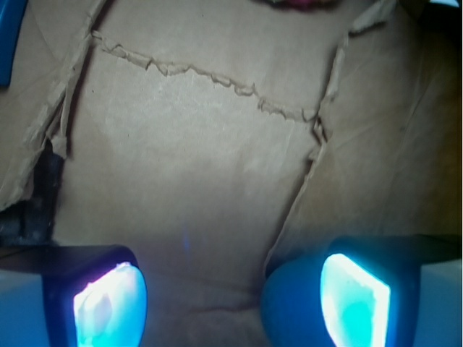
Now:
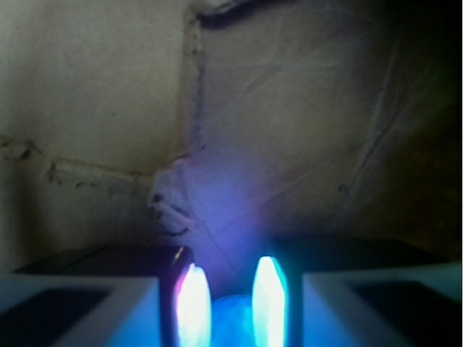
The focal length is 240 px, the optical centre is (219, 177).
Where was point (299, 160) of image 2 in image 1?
[378, 107]
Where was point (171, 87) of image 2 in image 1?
[318, 66]
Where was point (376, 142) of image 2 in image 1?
[419, 101]
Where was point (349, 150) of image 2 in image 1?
[404, 105]
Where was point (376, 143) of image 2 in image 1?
[419, 101]
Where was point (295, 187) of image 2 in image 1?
[376, 123]
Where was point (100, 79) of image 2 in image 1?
[287, 61]
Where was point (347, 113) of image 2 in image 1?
[402, 84]
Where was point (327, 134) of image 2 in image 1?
[392, 95]
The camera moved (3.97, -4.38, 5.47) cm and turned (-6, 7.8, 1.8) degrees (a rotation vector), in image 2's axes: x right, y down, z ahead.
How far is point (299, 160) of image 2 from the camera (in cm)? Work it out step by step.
Match in image 1: (378, 107)
Lens distortion: too large to triangulate
Depth by eye ≈ 6.3 cm
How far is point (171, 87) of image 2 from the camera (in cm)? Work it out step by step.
Match in image 1: (318, 66)
Lens distortion: small
Without the rotation = (318, 66) rotated by (6, -7.8, -1.8) degrees = (282, 37)
Parallax in x = 282 − 171 = 111 px
Pixels from centre = 282 − 219 = 63 px
Depth = (focal length × move right − pixels from centre × move ahead) ÷ parallax = (240 × 3.97 − 63 × 5.47) ÷ 111 = (952.8 − 344.61) ÷ 111 = 608.19 ÷ 111 = 5.5 cm
